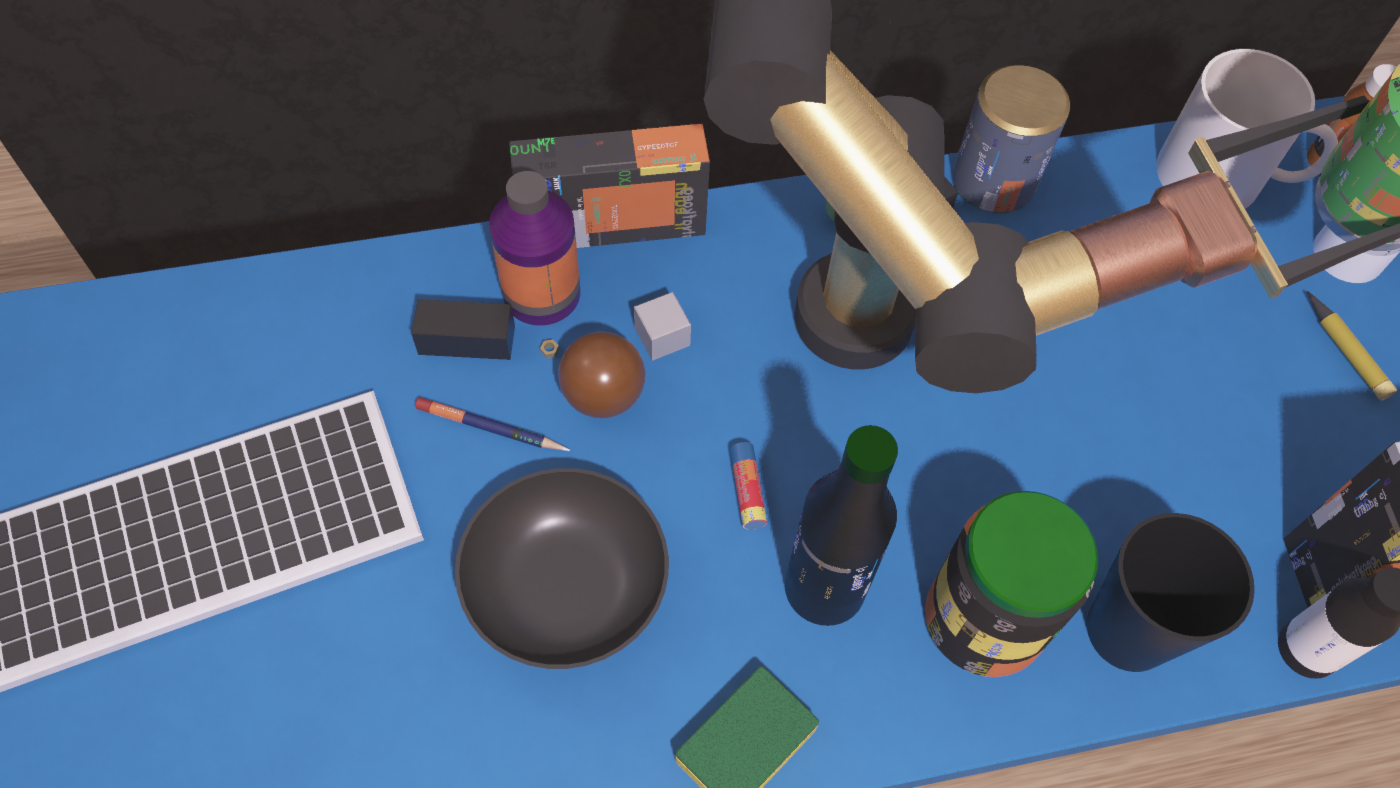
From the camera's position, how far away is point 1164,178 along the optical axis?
44.11 inches

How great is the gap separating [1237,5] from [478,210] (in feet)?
3.165

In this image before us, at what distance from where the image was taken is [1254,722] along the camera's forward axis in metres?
1.549

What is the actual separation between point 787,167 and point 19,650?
107.6 cm

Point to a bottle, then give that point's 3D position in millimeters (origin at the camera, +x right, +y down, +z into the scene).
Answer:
(1343, 625), at (426, 153, 844)

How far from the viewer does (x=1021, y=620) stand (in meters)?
0.804

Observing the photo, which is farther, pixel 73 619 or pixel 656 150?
pixel 656 150

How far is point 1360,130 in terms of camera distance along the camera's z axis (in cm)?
81.0

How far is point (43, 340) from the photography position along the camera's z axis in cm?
101.6

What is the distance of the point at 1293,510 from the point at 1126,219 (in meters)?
0.329

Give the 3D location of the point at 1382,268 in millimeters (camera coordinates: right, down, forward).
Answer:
(572, -105, 1069)

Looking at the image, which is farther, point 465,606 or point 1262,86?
point 1262,86

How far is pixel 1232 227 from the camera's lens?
0.794m

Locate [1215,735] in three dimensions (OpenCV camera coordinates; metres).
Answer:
(0.622, 0.412, 1.539)

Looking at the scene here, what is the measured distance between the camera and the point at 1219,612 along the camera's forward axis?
0.857 m

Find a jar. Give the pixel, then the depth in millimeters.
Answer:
(1011,583), 797 millimeters

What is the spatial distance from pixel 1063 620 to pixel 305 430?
56.5cm

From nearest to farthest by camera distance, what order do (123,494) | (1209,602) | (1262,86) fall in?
(1209,602) < (123,494) < (1262,86)

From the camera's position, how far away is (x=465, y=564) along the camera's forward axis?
0.903m
